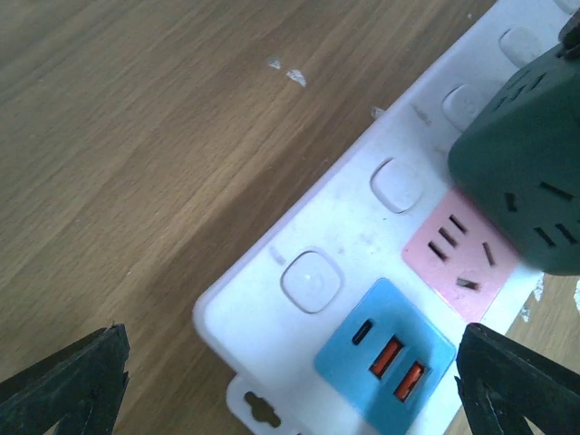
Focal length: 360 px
Q: Compared with the pink block at x=458, y=251, is the power strip further right or left in the photo?
A: left
Q: In the robot's view, is the pink block at x=458, y=251 wider than 21mm? (Y/N)
A: Y
